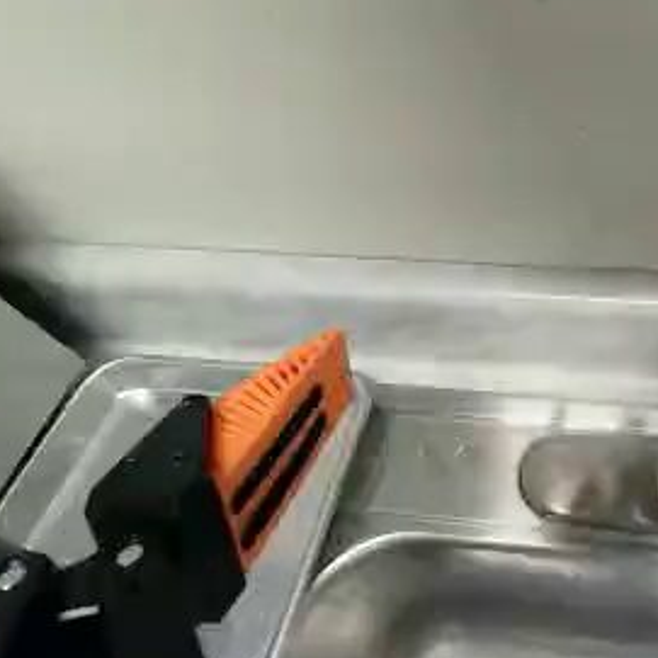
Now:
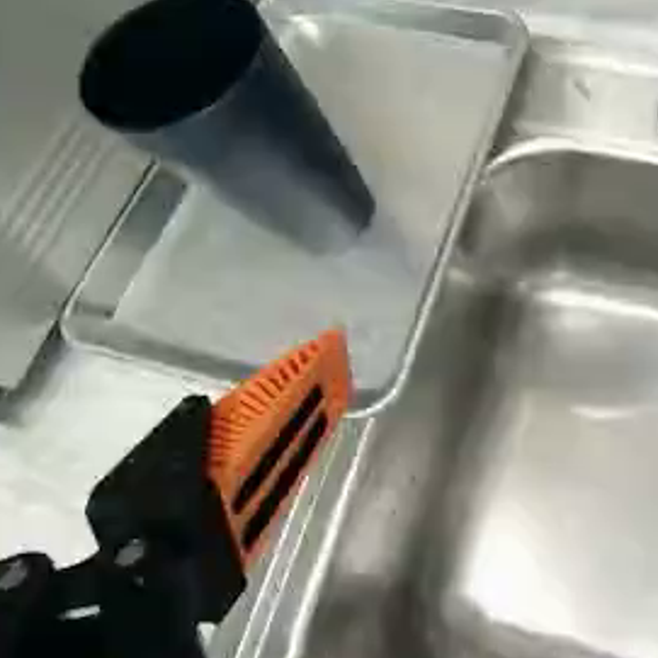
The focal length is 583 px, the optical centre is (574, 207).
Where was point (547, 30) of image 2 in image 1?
[397, 378]
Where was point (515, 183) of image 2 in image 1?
[361, 582]
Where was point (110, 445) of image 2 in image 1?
out of view
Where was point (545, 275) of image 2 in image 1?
[427, 650]
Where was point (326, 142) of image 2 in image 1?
hidden
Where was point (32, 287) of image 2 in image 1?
out of view
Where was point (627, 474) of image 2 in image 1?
out of view
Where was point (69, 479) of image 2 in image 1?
out of view
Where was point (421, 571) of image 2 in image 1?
out of view
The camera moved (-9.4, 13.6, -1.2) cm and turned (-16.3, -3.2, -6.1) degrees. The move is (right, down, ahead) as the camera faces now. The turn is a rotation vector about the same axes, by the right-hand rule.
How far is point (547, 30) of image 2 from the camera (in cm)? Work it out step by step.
Match in image 1: (397, 378)
Lens distortion: small
Without the rotation = (397, 378) rotated by (16.3, 3.2, 6.1) degrees = (430, 190)
Shift in y = 190 - 30 = 160 px
Pixels from centre = 190 - 207 = -17 px
Depth = (focal length × move down - pixels from centre × move ahead) / shift = (583 × 13.6 - (-17) × (-1.2)) / 160 = (7928.8 - 20.4) / 160 = 7908.4 / 160 = 49.4 cm
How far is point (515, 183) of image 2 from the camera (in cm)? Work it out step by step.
Match in image 1: (361, 582)
Lens distortion: small
Without the rotation = (361, 582) rotated by (16.3, 3.2, 6.1) degrees = (395, 356)
Shift in y = 356 - 183 = 173 px
Pixels from centre = 356 - 207 = 149 px
Depth = (focal length × move down - pixels from centre × move ahead) / shift = (583 × 13.6 - 149 × (-1.2)) / 173 = (7928.8 - (-178.8)) / 173 = 8107.6 / 173 = 46.9 cm
